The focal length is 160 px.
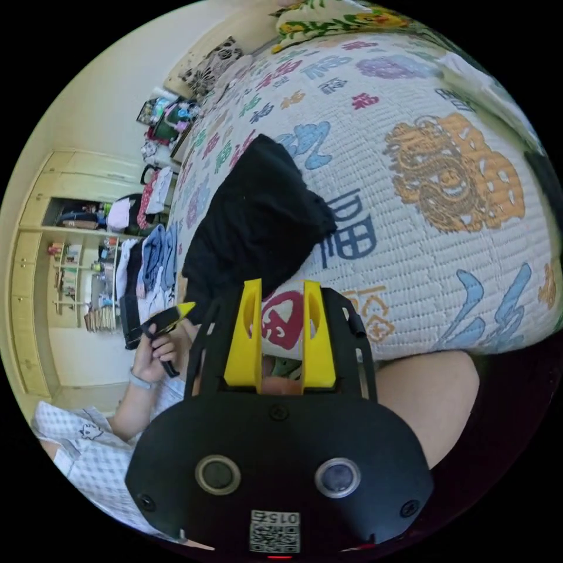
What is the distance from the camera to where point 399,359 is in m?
0.137

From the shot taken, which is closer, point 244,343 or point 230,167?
point 244,343

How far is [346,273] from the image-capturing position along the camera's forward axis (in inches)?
6.77

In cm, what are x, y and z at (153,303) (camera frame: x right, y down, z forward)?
(-51.6, 7.1, 54.1)

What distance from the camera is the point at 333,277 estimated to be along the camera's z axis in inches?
7.17

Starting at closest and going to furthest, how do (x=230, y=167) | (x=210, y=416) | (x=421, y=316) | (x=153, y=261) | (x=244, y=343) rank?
1. (x=210, y=416)
2. (x=244, y=343)
3. (x=421, y=316)
4. (x=230, y=167)
5. (x=153, y=261)

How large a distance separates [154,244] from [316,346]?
730mm

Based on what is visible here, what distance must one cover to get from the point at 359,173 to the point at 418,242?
4.19 inches

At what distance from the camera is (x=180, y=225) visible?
1.893 feet

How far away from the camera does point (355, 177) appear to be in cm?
16.3

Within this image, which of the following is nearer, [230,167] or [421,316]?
[421,316]

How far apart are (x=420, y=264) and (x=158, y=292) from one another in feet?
2.506

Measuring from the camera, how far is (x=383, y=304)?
0.473 feet

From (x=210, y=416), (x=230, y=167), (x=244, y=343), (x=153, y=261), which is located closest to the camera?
(x=210, y=416)

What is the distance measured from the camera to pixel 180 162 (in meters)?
1.389

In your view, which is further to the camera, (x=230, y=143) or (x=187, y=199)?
(x=187, y=199)

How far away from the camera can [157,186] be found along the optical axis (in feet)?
3.562

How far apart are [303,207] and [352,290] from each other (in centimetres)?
11.2

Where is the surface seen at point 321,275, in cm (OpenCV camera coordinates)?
(4.5, -1.2, 19.3)

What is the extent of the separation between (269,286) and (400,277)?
0.171 meters

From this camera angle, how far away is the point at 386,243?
0.144 meters

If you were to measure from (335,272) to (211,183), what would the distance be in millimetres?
465

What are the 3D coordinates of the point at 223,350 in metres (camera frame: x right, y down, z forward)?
(-0.027, 0.030, 0.070)
